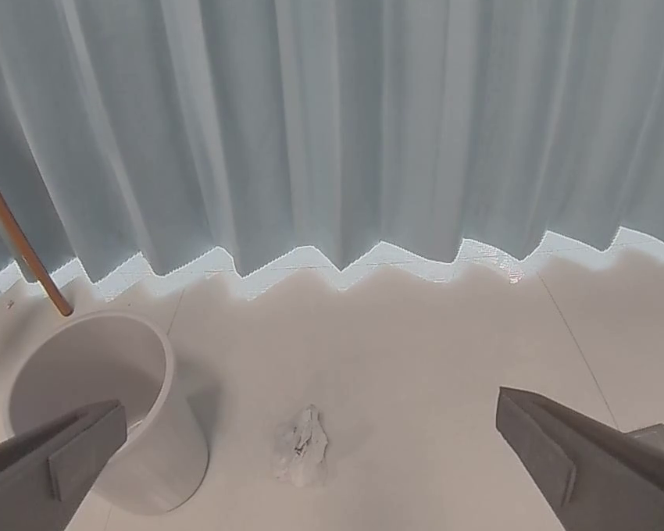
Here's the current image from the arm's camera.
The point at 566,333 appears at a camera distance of 72.4 cm.
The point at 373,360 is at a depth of 70.5 cm.
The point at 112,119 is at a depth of 65.3 cm.
